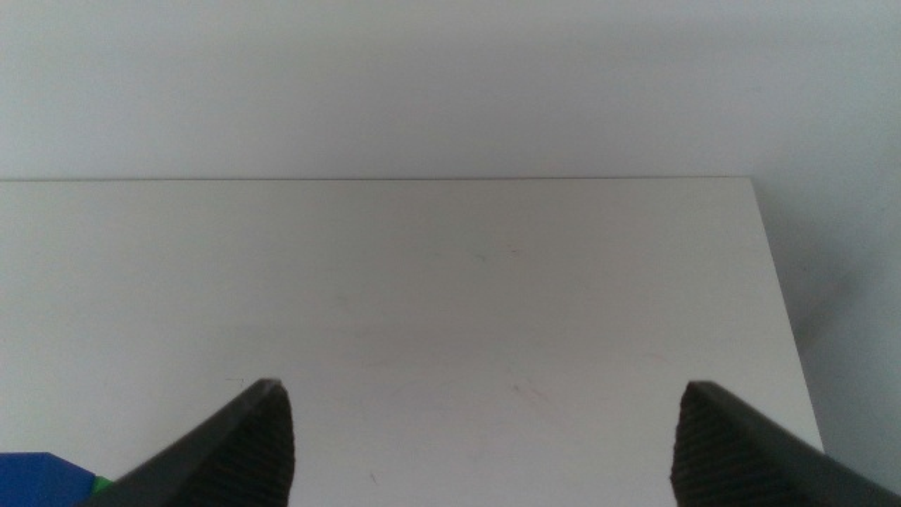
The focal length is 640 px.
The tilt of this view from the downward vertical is 34°.
